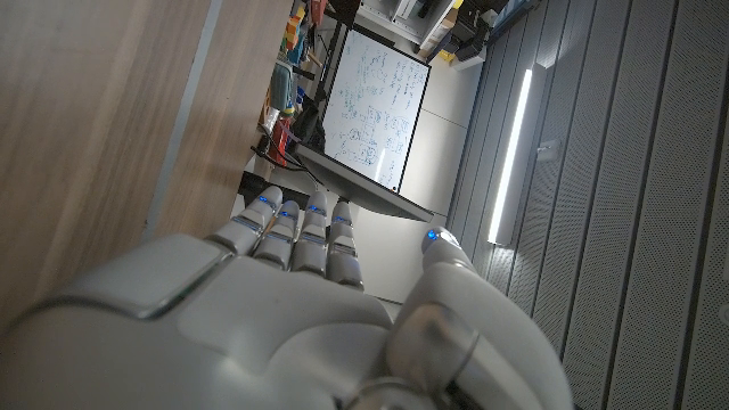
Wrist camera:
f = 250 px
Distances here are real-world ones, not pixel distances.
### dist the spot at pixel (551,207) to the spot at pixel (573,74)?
0.8 m

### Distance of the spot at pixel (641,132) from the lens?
1.2 m

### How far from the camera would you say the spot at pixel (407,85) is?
2.2 m

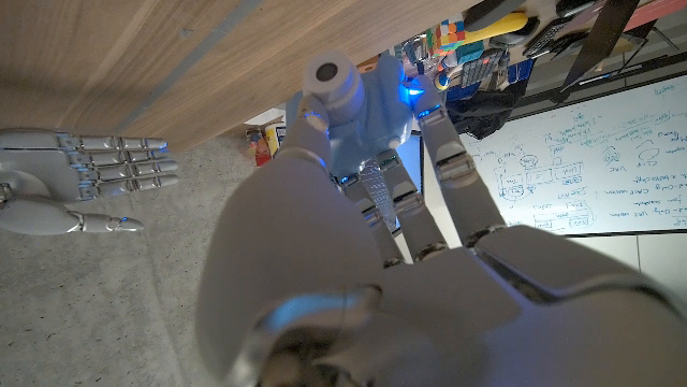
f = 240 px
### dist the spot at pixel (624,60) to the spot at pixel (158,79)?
2.0 m

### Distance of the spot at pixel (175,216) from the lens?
0.8 m

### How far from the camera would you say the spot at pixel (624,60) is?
1.3 m

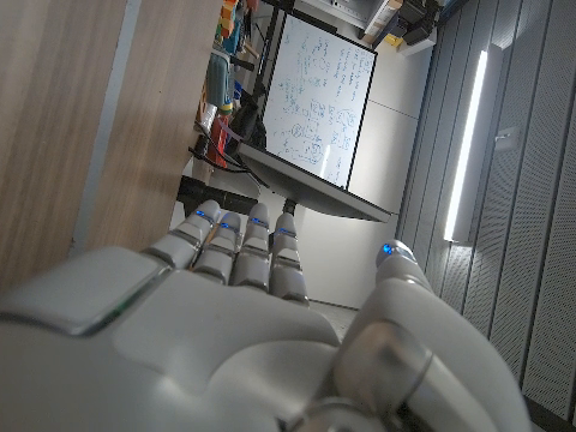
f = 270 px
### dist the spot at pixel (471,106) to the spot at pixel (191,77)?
1.9 m

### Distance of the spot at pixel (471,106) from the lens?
1.7 m

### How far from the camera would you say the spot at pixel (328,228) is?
2.4 m

